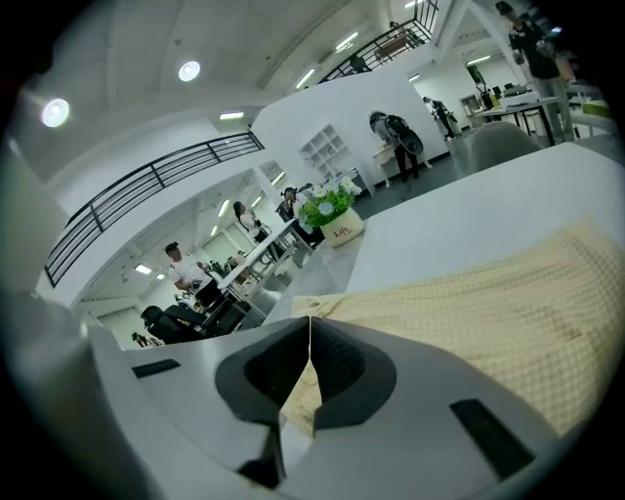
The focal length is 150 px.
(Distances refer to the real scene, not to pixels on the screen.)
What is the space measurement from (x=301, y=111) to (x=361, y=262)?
420.4cm

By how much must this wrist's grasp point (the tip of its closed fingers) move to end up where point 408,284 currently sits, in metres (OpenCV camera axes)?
(0.141, -0.001, 0.074)

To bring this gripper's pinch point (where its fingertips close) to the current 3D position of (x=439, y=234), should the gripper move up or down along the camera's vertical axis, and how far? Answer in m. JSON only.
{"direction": "up", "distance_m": 0.075}

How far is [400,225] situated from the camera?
318 mm

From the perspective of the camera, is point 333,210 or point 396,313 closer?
point 396,313

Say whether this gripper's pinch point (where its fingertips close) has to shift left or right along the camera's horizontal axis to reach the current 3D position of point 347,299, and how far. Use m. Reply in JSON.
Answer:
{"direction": "right", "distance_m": 0.060}

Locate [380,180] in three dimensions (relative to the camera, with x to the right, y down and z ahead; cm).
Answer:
(160.3, -158.2, 313.2)

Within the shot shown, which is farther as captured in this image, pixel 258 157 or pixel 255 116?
pixel 255 116

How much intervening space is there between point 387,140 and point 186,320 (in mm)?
3862

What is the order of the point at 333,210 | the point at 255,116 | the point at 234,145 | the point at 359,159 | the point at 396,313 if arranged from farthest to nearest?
1. the point at 255,116
2. the point at 234,145
3. the point at 359,159
4. the point at 333,210
5. the point at 396,313

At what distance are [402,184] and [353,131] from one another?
1610mm

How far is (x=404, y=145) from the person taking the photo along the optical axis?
1.90 meters

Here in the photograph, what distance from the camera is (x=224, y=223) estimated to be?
5.47 meters

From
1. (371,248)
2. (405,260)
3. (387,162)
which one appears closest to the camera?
(405,260)

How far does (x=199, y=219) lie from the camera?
3.95 m

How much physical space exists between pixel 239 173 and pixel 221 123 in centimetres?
362.7

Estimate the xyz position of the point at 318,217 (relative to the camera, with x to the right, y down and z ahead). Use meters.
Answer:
(0.017, -0.080, 0.389)

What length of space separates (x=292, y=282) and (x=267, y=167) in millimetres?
4908

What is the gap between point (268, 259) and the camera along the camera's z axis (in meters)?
3.73

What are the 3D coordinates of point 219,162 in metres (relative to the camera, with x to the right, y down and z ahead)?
(-2.324, -2.108, 3.021)

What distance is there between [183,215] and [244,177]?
80.46 inches

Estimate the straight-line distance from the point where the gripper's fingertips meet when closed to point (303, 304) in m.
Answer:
0.18

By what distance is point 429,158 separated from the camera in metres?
2.35

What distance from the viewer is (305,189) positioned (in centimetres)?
380.9

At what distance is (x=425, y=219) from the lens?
27.3 centimetres

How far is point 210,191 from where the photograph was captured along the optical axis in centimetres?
315.8

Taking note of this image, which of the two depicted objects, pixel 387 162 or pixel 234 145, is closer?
pixel 387 162
